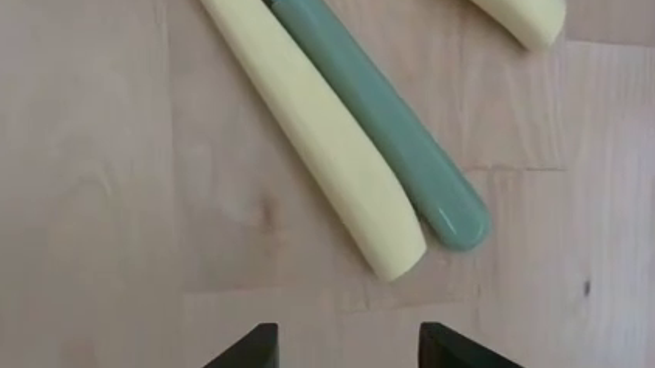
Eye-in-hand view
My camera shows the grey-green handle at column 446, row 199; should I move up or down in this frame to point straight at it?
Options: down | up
up
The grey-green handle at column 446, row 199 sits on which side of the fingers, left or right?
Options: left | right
right
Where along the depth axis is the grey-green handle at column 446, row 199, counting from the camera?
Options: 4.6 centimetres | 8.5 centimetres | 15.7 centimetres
15.7 centimetres
